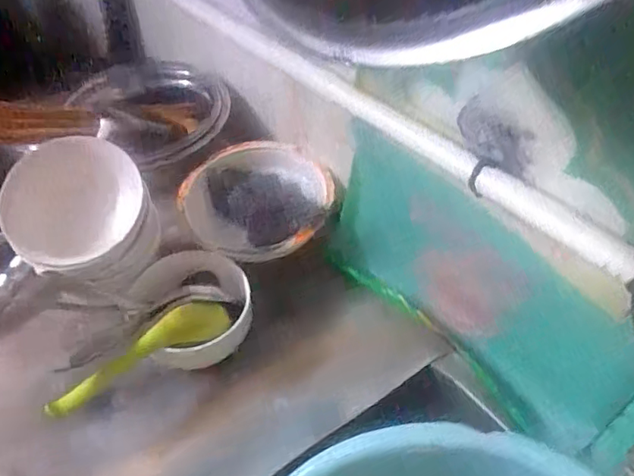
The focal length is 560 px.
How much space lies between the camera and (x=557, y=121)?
330 mm

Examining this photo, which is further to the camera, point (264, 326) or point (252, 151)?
point (252, 151)

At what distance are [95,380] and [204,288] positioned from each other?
11.1 cm

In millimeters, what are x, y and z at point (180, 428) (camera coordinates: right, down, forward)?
(-116, 162, 474)

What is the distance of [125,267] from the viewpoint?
460 millimetres

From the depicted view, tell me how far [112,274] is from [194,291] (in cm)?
6.7

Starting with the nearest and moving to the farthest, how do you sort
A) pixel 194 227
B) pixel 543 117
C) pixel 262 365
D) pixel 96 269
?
pixel 543 117
pixel 96 269
pixel 262 365
pixel 194 227

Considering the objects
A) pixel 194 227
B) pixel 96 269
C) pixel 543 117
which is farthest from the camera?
pixel 194 227

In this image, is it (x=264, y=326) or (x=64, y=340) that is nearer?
(x=64, y=340)

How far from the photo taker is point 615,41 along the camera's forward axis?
11.47 inches

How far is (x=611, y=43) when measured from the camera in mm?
292

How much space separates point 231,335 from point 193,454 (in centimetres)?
10.6

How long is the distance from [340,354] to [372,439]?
109 mm

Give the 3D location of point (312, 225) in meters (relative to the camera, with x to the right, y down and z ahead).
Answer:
(-0.004, -0.012, 0.546)

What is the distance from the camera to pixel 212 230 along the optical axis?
0.565 metres

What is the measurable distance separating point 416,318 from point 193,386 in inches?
8.19

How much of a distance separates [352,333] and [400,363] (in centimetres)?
5.1

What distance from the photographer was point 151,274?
0.477 metres

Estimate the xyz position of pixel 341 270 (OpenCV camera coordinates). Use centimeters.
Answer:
(2.4, 3.2, 53.8)

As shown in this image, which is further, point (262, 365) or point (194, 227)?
point (194, 227)

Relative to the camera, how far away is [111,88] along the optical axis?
0.638 metres

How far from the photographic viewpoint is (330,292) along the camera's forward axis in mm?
533

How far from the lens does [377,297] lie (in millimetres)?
524
